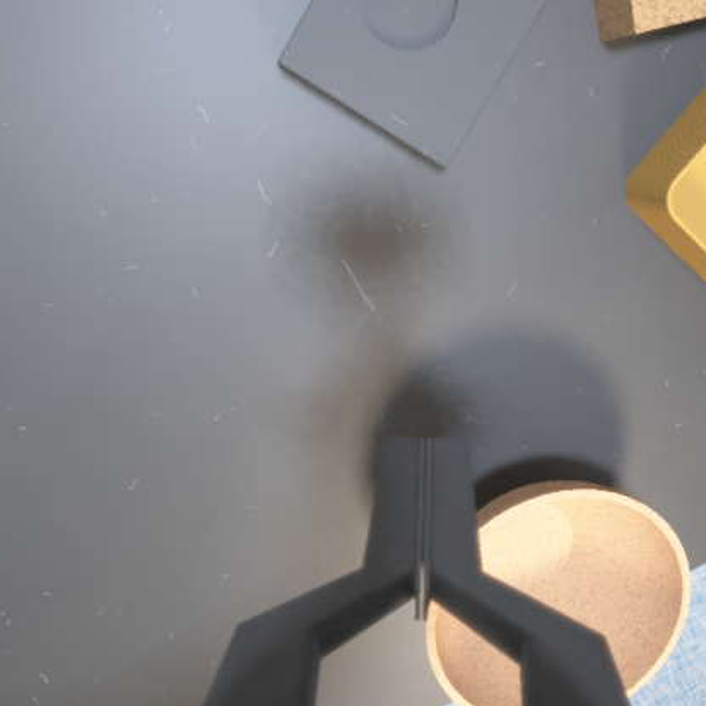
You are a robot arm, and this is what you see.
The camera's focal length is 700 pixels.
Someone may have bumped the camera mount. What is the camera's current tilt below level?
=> 71 degrees
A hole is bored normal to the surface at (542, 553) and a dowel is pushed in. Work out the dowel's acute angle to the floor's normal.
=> 0 degrees
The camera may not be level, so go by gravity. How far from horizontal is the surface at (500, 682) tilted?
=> 64 degrees
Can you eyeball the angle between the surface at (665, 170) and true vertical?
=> 0 degrees
